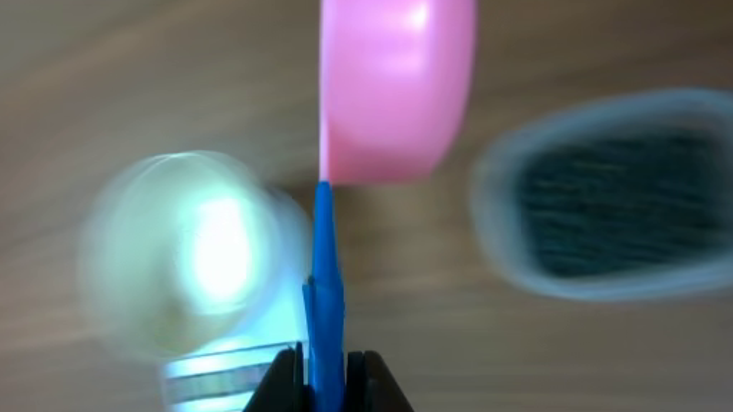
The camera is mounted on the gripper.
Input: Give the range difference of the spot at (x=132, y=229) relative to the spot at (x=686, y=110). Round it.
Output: 10 centimetres
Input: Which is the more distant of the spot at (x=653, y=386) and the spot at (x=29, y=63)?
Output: the spot at (x=29, y=63)
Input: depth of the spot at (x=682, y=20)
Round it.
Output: 38 centimetres
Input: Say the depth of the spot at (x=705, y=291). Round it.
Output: 34 centimetres
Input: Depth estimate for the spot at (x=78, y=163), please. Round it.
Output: 57 centimetres
